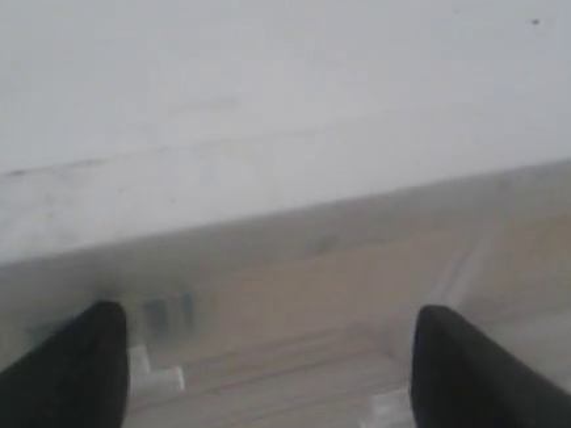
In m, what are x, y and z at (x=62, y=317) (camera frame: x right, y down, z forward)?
(-0.039, 0.018, 0.114)

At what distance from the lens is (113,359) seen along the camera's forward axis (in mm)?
108

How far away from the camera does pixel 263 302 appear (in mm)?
152

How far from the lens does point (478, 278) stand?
178 mm

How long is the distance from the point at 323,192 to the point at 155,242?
0.03 m

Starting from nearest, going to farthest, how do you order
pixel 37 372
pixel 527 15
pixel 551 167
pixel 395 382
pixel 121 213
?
1. pixel 37 372
2. pixel 121 213
3. pixel 551 167
4. pixel 527 15
5. pixel 395 382

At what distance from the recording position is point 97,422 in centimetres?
10.1

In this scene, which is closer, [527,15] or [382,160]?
[382,160]

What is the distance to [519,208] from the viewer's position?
137 millimetres

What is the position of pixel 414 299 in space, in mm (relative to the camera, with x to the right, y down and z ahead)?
(35, 23, 176)

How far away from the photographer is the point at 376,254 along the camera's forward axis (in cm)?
15.0

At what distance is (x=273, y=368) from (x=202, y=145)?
3.37 inches

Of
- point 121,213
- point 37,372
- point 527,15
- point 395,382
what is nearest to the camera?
point 37,372

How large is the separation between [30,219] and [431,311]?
68 millimetres

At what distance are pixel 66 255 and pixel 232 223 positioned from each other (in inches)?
1.08

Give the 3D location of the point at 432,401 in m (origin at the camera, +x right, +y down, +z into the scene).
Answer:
(0.024, 0.030, 0.106)

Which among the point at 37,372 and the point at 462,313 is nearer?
the point at 37,372

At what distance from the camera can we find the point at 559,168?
130 mm

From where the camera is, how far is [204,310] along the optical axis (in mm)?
146

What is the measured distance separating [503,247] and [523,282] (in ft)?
0.10

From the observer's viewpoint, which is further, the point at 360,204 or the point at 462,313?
the point at 462,313

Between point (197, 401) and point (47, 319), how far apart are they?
0.259 ft

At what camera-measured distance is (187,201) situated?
110mm
